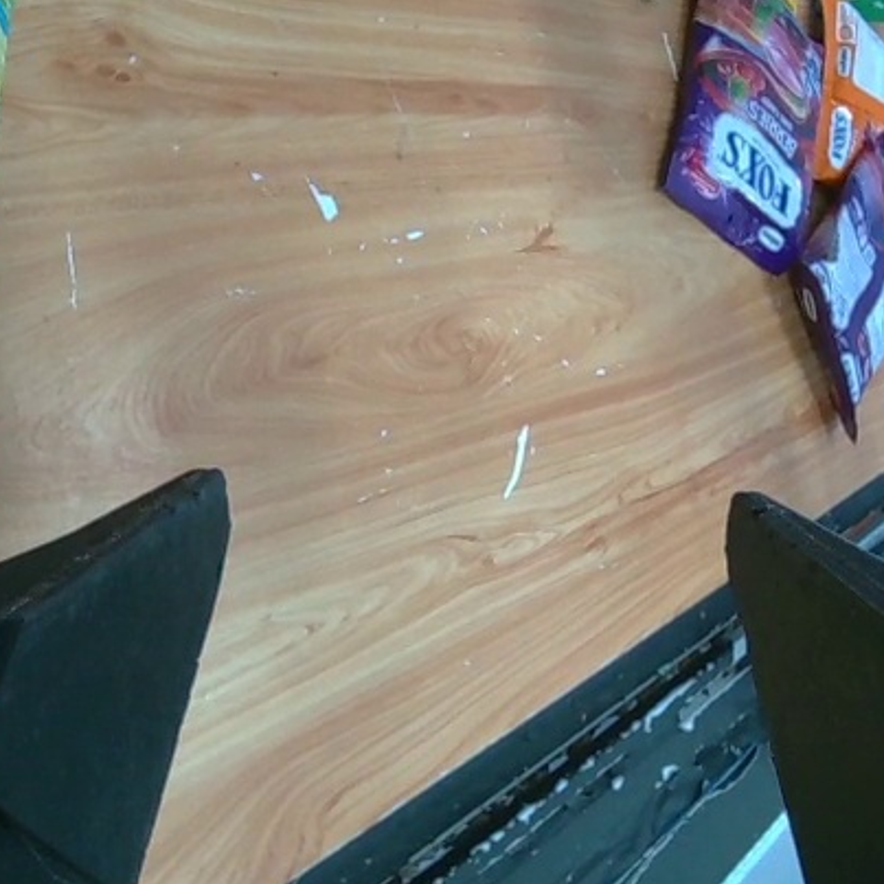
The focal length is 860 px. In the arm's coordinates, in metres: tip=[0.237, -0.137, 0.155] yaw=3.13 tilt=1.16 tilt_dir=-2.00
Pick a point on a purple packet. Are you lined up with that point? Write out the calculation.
Purple packet: pixel (749, 119)
Spot straight below the gripper: (139, 481)
Gap right in the image ≈ 0.308 m
Gap up in the image ≈ 0.204 m
Image right, in the arm's axes = (cos(yaw), sin(yaw)) = (cos(3.13), sin(3.13)) = (-1.000, 0.012)
Image up, in the arm's axes = (-sin(yaw), cos(yaw)) = (-0.012, -1.000)
Move = gap right · image right + gap up · image up = 0.308 · (-1.000, 0.012) + 0.204 · (-0.012, -1.000) = (-0.310, -0.200) m
Target = tip + move = (0.237, -0.137) + (-0.310, -0.200) = (-0.073, -0.337) m
Distance to move = √((-0.310)² + (-0.200)²) = 0.369 m
Lined up (within 0.02 m)? 0.369 ≥ 0.02, so no
